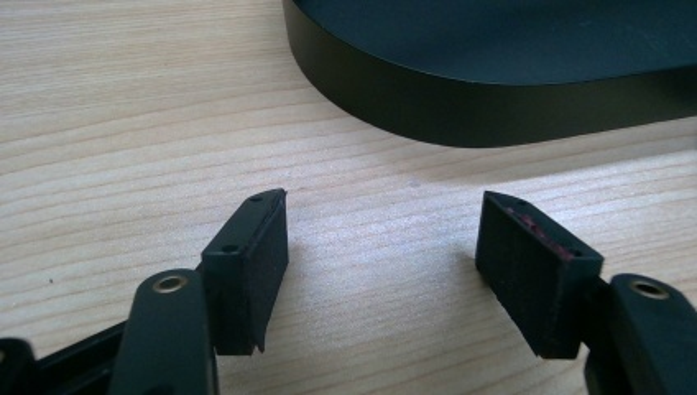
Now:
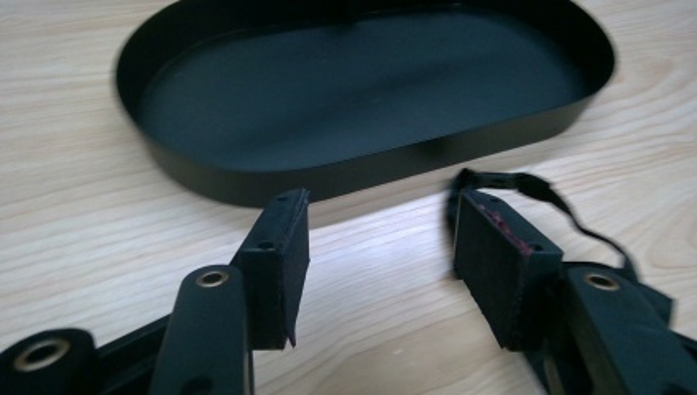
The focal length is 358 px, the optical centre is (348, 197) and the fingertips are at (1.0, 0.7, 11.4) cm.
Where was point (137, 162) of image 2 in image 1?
[290, 76]
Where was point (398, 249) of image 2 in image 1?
[651, 219]
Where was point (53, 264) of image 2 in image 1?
[200, 186]
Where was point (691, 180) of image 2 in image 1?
out of view
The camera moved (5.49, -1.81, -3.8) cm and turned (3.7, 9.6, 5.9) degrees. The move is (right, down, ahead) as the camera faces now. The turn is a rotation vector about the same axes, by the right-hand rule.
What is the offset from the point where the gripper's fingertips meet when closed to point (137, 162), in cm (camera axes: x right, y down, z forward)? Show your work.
In image 1: (290, 76)
Lens distortion: small
With the camera's turn undone = (290, 76) rotated by (-3.7, -9.6, -5.9) degrees = (216, 106)
Shift in x = 216 - 137 = 79 px
Pixels from centre = 216 - 348 = -132 px
Depth = (focal length × move right - pixels from centre × move ahead) / shift = (358 × 5.49 - (-132) × (-3.8)) / 79 = (1965.42 - 501.6) / 79 = 1463.82 / 79 = 18.5 cm
Right of the camera ≈ -11.0 cm
Down from the camera ≈ -1.9 cm
Offset = (right, down, depth) - fingertips = (-11.0, -1.9, 18.5) - (1.0, 0.7, 11.4) = (-12.0, -2.6, 7.1) cm
Between the fingers? no
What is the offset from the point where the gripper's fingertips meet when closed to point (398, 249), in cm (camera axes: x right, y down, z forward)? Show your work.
In image 1: (651, 219)
Lens distortion: small
With the camera's turn undone = (651, 219) rotated by (-3.7, -9.6, -5.9) degrees = (563, 213)
Shift in x = 563 - 398 = 165 px
Pixels from centre = 563 - 348 = 215 px
Depth = (focal length × move right - pixels from centre × move ahead) / shift = (358 × 5.49 - 215 × (-3.8)) / 165 = (1965.42 - (-817)) / 165 = 2782.42 / 165 = 16.9 cm
Right of the camera = (x - centre x) × depth / focal length = (398 - 348) × 16.9 / 358 = 2.4 cm
Down from the camera = (y - centre y) × depth / focal length = (249 - 197) × 16.9 / 358 = 2.5 cm
Offset = (right, down, depth) - fingertips = (2.4, 2.5, 16.9) - (1.0, 0.7, 11.4) = (1.4, 1.8, 5.5) cm
Between the fingers? no
